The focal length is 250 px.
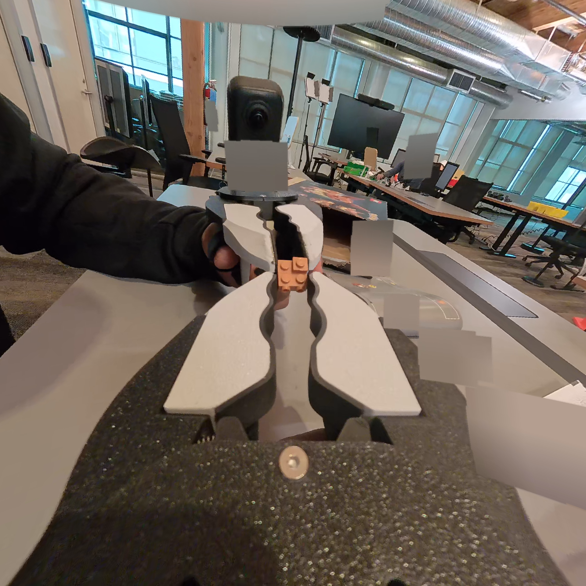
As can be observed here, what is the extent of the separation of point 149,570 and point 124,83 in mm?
1847

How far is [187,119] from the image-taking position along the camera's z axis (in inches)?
94.05

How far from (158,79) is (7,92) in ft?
10.407

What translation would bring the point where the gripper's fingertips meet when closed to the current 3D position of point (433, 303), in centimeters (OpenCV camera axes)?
(17.5, 2.3, 16.2)

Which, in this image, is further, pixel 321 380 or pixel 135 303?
pixel 135 303

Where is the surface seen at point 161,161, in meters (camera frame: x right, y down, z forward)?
(-1.274, -1.274, 2.384)

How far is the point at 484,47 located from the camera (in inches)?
161.26

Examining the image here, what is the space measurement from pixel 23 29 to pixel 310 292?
11.815 feet

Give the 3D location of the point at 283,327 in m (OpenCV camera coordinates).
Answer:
(-0.011, 0.039, 0.274)

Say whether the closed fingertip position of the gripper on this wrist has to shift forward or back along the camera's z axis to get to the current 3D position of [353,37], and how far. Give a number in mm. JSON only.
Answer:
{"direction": "forward", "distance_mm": 4621}

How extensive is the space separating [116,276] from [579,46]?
23.945ft

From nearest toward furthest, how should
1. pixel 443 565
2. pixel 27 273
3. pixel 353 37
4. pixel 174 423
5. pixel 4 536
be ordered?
pixel 443 565 → pixel 174 423 → pixel 4 536 → pixel 27 273 → pixel 353 37

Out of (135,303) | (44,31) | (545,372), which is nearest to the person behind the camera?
(135,303)

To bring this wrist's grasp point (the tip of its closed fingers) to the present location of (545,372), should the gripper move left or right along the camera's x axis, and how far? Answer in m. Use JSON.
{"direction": "right", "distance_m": 0.312}

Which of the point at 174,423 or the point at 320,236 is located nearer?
the point at 174,423

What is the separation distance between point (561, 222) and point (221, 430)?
4716 millimetres

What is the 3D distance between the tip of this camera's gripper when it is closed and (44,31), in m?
3.907

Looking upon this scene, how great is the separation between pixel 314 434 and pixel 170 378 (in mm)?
147

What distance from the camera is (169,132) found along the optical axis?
1.844 m

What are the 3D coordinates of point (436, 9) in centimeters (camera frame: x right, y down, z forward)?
(206.1, -408.5, 353.6)

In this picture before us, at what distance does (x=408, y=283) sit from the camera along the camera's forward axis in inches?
17.17

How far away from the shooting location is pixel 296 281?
13.2 centimetres

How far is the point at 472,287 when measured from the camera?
484 millimetres

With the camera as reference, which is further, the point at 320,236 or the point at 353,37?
the point at 353,37

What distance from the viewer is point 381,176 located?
142.94 inches

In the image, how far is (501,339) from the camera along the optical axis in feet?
1.134

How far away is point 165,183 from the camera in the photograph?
195.0 cm
